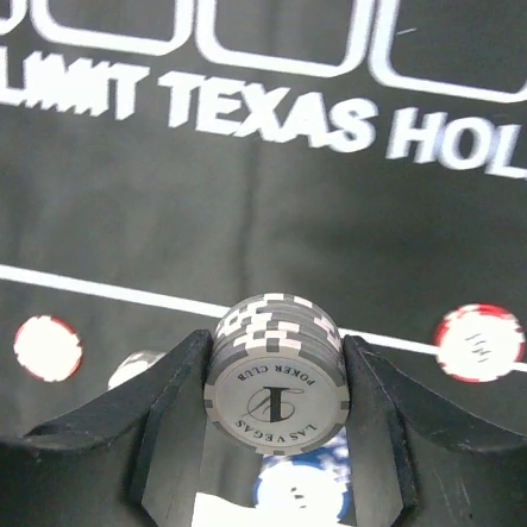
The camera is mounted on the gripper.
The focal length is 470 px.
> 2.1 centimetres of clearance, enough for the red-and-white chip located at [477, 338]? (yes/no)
no
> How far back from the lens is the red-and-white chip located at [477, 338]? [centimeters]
Somewhere near 23 centimetres.
